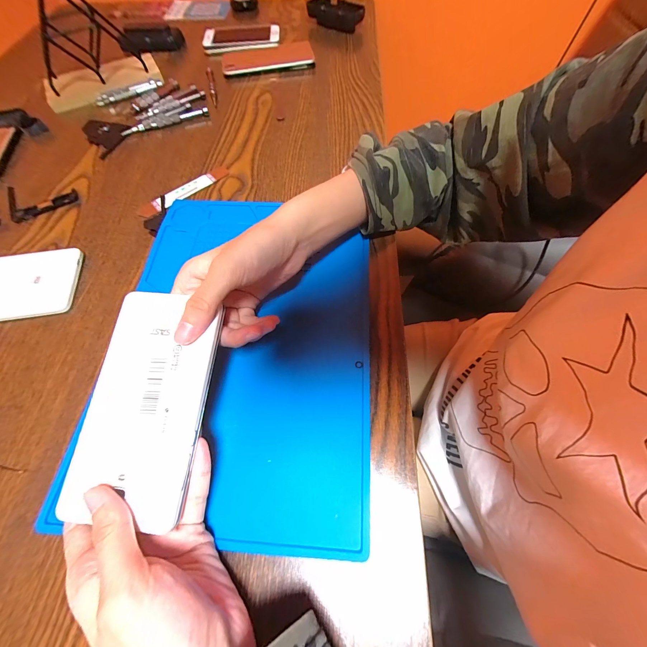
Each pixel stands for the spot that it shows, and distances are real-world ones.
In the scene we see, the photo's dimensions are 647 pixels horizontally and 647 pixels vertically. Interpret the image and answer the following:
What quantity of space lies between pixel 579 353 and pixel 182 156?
1.607 ft

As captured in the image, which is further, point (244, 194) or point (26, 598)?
point (244, 194)

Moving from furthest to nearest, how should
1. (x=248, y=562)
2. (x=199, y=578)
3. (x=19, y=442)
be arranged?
(x=19, y=442)
(x=248, y=562)
(x=199, y=578)

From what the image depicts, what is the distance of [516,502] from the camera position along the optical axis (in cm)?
28.8

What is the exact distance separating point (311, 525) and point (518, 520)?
0.220 meters

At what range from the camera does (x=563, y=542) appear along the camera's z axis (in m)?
0.231

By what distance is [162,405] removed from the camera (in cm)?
17.7

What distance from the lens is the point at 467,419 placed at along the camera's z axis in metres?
0.367

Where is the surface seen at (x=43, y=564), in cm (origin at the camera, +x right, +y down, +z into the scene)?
(-18.7, 16.1, 18.9)

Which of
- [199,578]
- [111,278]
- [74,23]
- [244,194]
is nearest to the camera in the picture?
[199,578]

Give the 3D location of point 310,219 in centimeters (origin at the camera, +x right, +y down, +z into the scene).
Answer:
(-1.1, -8.4, 22.9)

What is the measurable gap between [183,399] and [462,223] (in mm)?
352

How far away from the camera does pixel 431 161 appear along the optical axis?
11.34 inches

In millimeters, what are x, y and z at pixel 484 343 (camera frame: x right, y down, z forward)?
(258, 32, 453)

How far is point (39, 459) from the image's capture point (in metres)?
0.216

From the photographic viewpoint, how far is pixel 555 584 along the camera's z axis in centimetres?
22.3

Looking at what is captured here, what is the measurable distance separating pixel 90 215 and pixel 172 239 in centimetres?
11.8

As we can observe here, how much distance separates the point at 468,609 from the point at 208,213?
556 millimetres

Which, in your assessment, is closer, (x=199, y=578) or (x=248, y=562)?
(x=199, y=578)

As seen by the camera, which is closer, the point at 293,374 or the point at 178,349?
the point at 178,349

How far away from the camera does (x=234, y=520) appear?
0.194 m

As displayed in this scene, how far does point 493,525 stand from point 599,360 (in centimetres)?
20.0

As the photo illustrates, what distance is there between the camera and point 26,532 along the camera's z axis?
19.6 centimetres
